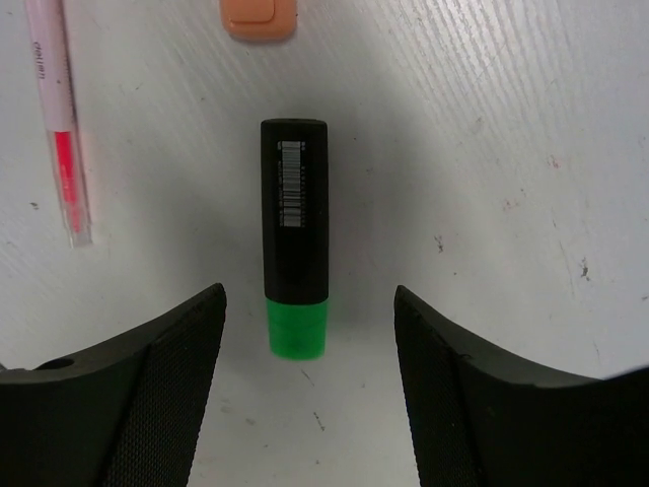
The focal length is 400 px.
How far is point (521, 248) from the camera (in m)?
0.161
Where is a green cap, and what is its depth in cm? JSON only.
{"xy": [296, 325], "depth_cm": 17.1}
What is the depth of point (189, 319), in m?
0.110
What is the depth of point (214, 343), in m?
0.137
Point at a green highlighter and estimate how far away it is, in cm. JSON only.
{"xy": [294, 144], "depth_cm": 13.8}
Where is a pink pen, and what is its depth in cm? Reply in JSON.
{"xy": [46, 17], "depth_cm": 13.2}
